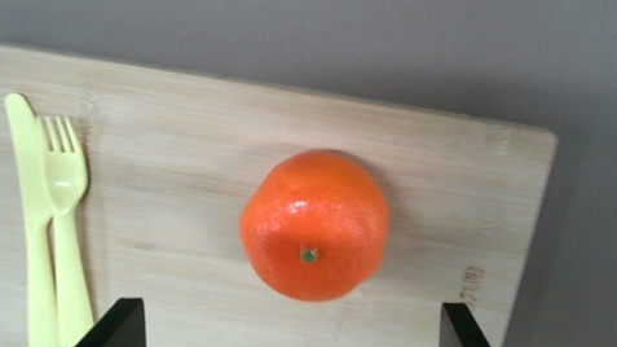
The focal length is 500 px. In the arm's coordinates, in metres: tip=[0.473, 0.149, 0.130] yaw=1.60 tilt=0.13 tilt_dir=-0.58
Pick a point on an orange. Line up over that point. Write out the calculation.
Orange: pixel (314, 227)
Spot straight below the gripper: (314, 241)
Gap right in the image ≈ 0.000 m
Gap up in the image ≈ 0.007 m
Image right, in the arm's axes = (cos(yaw), sin(yaw)) = (cos(1.60), sin(1.60)) = (-0.029, 1.000)
Image up, in the arm's axes = (-sin(yaw), cos(yaw)) = (-1.000, -0.029)
Move = gap right × image right + gap up × image up = 0.000 × (-0.029, 1.000) + 0.007 × (-1.000, -0.029) = (-0.007, 0.000) m
New position = tip + move = (0.473, 0.149) + (-0.007, 0.000) = (0.466, 0.149) m
Distance to move = √((-0.007)² + 0.000²) = 0.007 m
Lined up already (within 0.02 m)? 0.007 < 0.02, so yes
